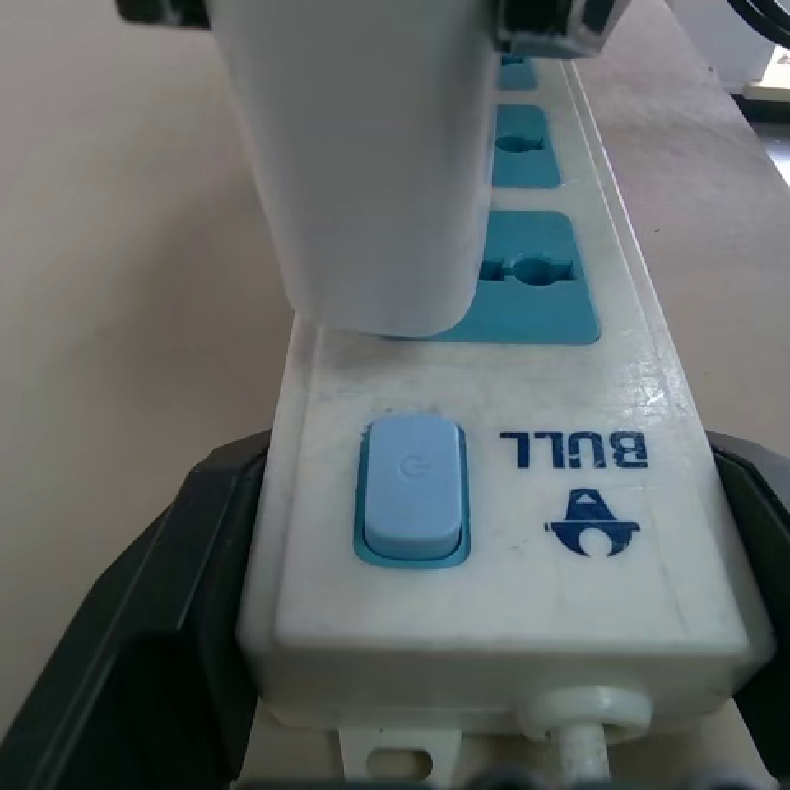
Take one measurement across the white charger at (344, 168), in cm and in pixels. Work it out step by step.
Physical size ≈ 2.6 cm
Edge pixels: (252, 168), (491, 168)
Size in the image = 491 - 252 = 239 px
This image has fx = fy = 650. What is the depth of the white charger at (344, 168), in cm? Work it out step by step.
Depth = focal length × physical size / size in the image = 650 × 2.6 / 239 = 7.1 cm
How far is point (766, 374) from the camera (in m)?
0.140
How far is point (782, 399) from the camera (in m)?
0.135
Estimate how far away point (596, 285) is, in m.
0.104
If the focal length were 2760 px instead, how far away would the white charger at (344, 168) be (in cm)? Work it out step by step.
Depth = focal length × physical size / size in the image = 2760 × 2.6 / 239 = 30.0 cm
